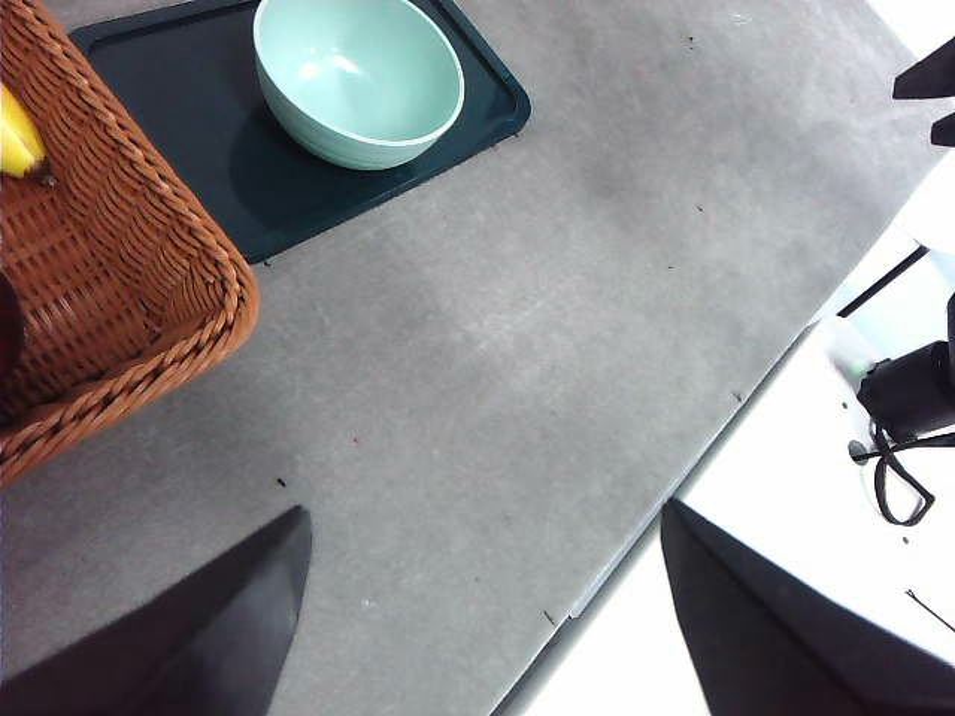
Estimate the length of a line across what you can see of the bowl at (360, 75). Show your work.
Physical span ≈ 11.6 cm
Opposite edges: (261, 85), (463, 85)
Apparent span = 463 − 261 = 202 px
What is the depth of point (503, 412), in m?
0.40
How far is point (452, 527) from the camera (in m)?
0.36
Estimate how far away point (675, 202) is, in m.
0.54
